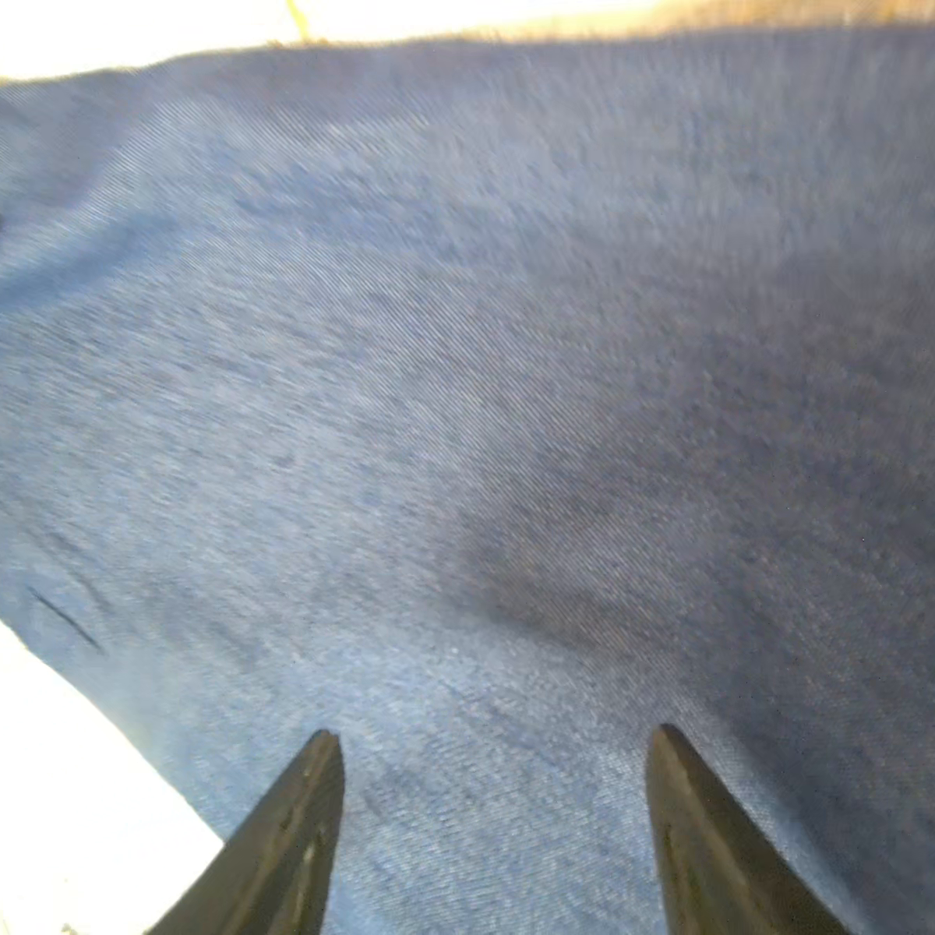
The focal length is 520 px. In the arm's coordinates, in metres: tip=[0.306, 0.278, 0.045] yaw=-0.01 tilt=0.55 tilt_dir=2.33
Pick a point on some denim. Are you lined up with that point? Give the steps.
Denim: at (482, 407)
Spot straight below the gripper: (553, 678)
Offset right in the picture: about -0.017 m
Offset up in the picture: about 0.060 m
Picture right, in the arm's axes = (cos(yaw), sin(yaw)) = (cos(-0.01), sin(-0.01)) = (1.000, -0.010)
Picture up, in the arm's axes = (-sin(yaw), cos(yaw)) = (0.010, 1.000)
Move = offset right * picture right + offset up * picture up = -0.017 * (1.000, -0.010) + 0.060 * (0.010, 1.000) = (-0.016, 0.060) m
New position = tip + move = (0.306, 0.278) + (-0.016, 0.060) = (0.290, 0.338) m
Distance to move = sqrt((-0.016)^2 + 0.060^2) = 0.062 m
Lined up (within 0.02 m)? 0.062 >= 0.02, so no
